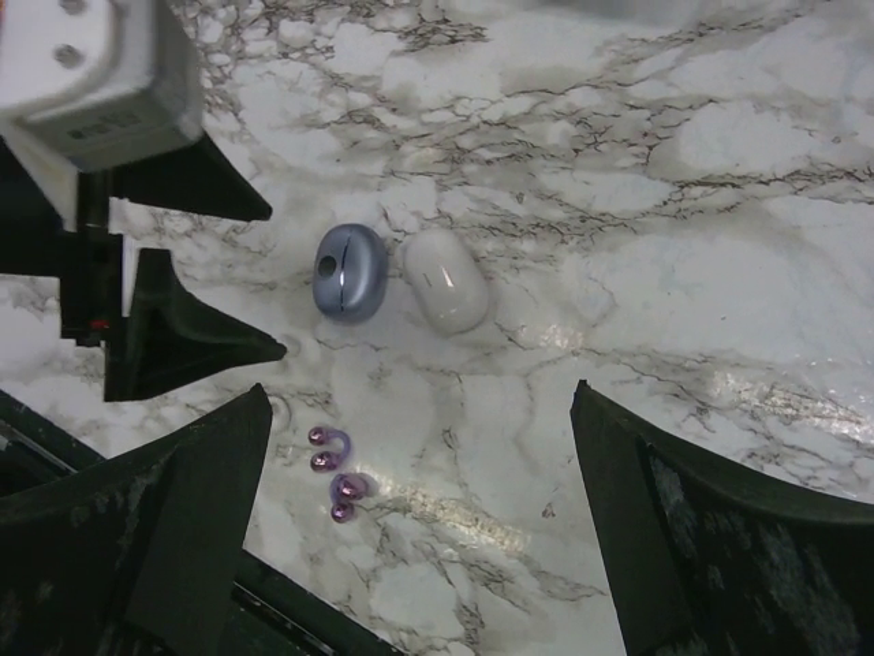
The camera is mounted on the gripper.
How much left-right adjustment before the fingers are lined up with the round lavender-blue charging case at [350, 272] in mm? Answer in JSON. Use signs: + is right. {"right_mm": -48}
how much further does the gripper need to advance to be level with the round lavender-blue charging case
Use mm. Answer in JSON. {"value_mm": 160}
